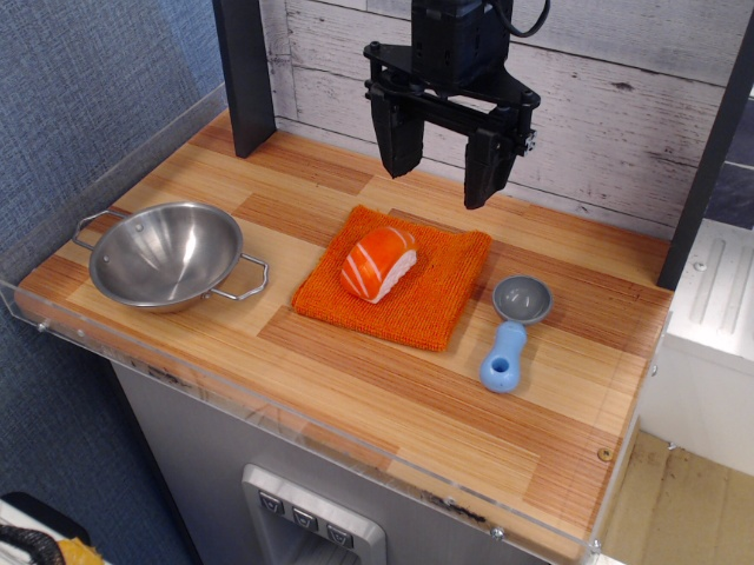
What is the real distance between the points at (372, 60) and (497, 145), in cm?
8.7
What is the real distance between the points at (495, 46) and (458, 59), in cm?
3.1
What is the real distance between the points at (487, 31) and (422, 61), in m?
0.034
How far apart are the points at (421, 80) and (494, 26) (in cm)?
4.3
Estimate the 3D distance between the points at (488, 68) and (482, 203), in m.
0.067
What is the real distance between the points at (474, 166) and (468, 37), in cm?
6.2
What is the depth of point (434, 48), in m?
0.337
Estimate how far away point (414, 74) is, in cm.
35.4
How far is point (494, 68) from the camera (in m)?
0.355
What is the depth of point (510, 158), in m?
0.370
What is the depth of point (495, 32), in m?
0.347
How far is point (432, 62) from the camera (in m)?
0.342
